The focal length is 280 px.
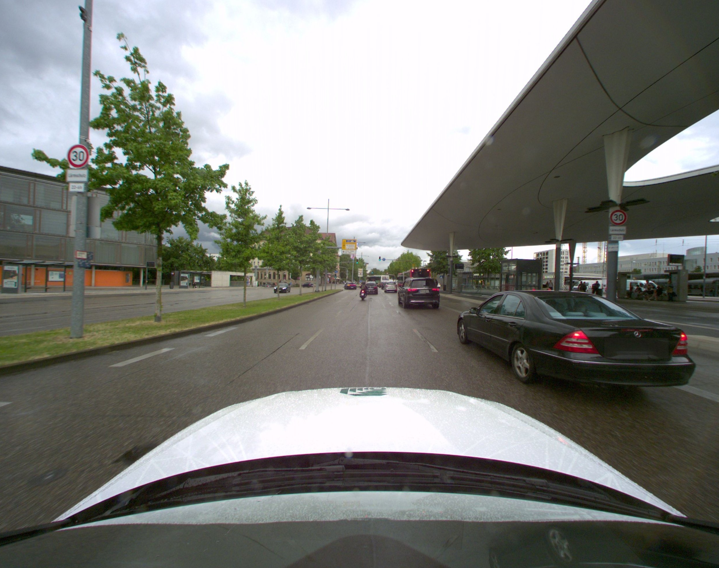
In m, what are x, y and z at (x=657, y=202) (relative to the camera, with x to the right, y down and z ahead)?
(20.22, -5.46, 18.98)

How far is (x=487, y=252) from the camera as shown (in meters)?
57.0

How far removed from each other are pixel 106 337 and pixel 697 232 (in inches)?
1777

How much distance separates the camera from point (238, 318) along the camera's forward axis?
1107 centimetres

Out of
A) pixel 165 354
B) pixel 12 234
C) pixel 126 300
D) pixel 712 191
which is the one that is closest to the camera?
pixel 165 354

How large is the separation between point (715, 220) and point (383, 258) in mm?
40986

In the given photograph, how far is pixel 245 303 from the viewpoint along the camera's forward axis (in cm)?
1924

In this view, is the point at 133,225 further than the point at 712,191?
No

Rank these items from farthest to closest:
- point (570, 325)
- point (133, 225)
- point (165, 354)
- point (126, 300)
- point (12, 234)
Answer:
point (12, 234) > point (126, 300) > point (133, 225) > point (165, 354) > point (570, 325)

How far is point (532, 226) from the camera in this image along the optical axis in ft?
91.6

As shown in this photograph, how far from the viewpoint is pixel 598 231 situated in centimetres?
2905

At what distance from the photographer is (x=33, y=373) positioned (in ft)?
16.0

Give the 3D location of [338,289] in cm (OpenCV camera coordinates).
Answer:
(-331, 93, 4439)

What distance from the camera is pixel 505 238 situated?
114 feet

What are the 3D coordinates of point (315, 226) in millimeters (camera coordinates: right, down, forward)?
(-5118, -6719, 32969)

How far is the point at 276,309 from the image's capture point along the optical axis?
1465 cm

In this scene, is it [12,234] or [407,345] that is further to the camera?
[12,234]

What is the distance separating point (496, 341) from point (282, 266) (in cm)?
1784

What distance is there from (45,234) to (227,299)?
2993 cm

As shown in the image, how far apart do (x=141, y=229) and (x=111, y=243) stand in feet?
135

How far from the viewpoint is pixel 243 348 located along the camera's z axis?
21.4 ft

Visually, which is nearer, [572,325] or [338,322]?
[572,325]

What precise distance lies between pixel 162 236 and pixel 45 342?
437 cm
